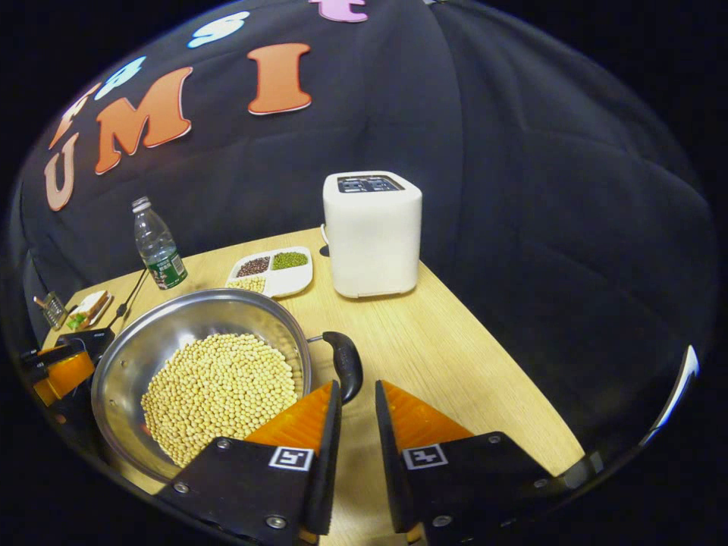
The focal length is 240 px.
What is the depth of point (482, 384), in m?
0.18
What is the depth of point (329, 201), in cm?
24.4
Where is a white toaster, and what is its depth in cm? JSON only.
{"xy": [371, 233], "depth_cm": 25.2}
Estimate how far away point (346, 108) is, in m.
0.46
